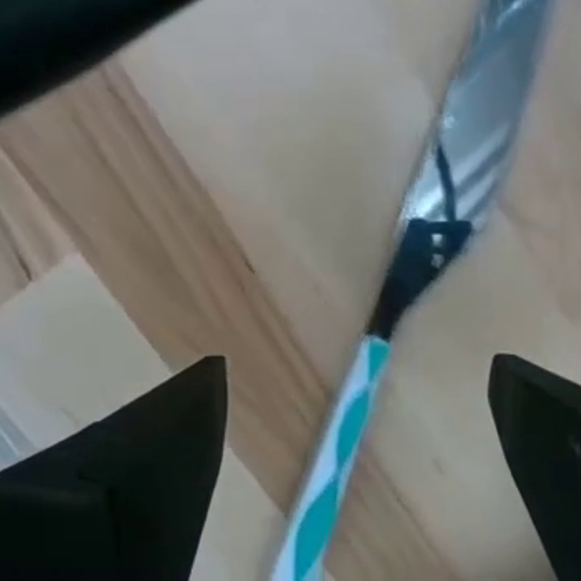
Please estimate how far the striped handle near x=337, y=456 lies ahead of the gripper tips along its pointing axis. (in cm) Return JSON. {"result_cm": 1.7}
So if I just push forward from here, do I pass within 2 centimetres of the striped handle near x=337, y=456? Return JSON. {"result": false}
